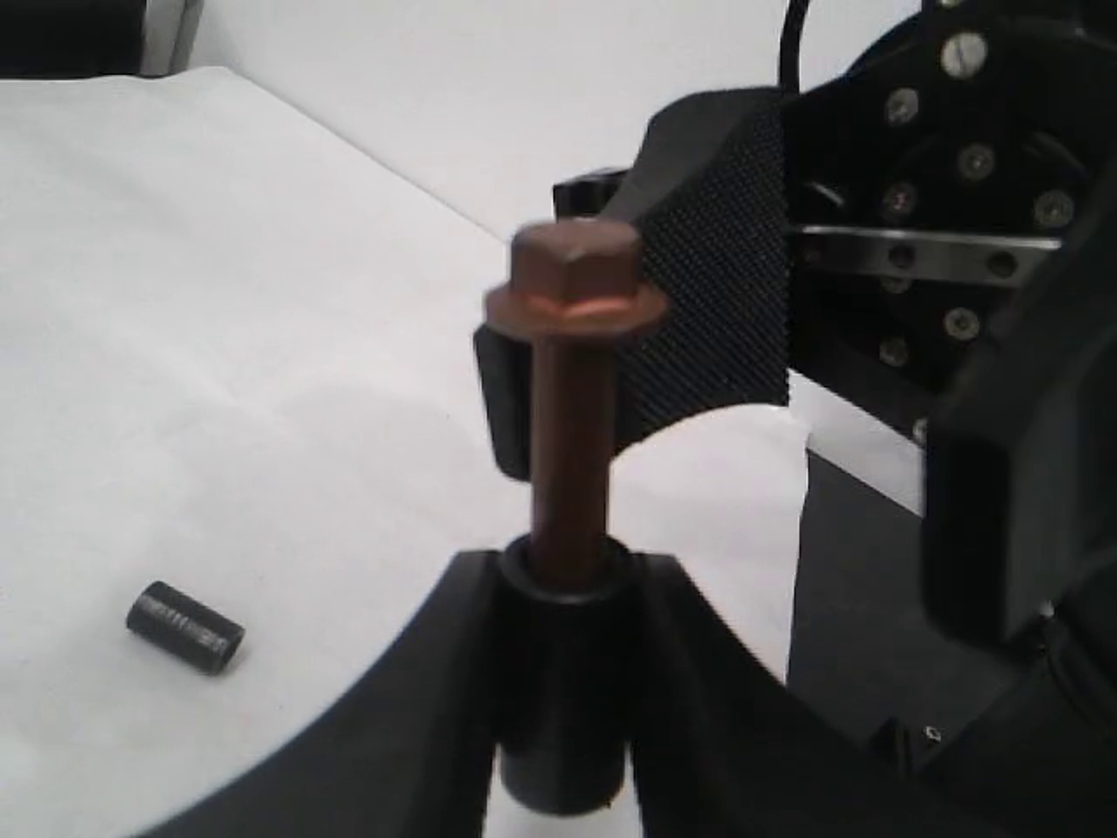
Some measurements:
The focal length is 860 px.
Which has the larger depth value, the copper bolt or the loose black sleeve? loose black sleeve
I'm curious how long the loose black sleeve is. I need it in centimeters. 3.5
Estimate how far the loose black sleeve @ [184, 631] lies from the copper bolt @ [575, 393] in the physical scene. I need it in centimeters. 23.0
